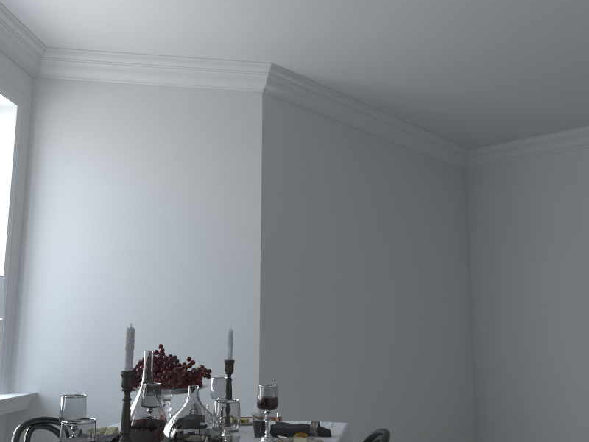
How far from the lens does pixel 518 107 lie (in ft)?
20.2

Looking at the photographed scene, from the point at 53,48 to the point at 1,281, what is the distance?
1869 millimetres

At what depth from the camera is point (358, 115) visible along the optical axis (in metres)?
6.07

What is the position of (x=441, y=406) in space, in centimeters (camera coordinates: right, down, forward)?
(150, 189, 674)

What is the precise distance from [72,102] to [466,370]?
16.2ft

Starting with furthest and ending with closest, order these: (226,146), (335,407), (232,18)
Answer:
(335,407) → (226,146) → (232,18)

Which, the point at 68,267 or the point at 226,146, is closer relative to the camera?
the point at 68,267

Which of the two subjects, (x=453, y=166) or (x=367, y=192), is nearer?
(x=367, y=192)

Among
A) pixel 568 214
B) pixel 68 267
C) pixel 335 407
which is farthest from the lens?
pixel 568 214

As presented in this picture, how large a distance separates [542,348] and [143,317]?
429 cm

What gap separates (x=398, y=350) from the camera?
6269mm

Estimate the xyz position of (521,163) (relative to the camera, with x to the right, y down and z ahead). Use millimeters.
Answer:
(2505, -630, 7270)

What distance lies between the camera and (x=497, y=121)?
657 centimetres

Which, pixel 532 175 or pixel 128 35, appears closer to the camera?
pixel 128 35

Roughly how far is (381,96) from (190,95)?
1772 mm

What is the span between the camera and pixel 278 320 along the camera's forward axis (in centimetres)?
507

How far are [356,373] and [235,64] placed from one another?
2.82 meters

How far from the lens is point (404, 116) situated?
6389 mm

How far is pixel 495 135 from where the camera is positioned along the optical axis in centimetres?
701

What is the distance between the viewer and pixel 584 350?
6596 millimetres

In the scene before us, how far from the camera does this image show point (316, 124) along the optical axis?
5707 mm

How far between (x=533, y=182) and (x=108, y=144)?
4589mm

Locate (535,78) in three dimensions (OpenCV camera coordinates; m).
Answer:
(2.00, -1.18, 5.46)
